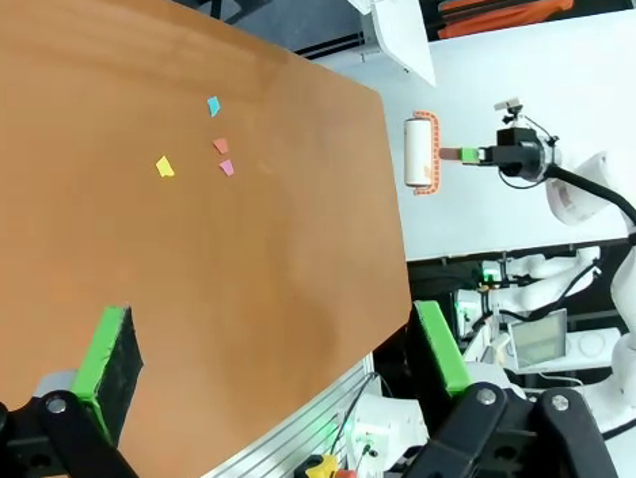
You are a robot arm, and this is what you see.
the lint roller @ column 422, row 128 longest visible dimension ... 13 cm
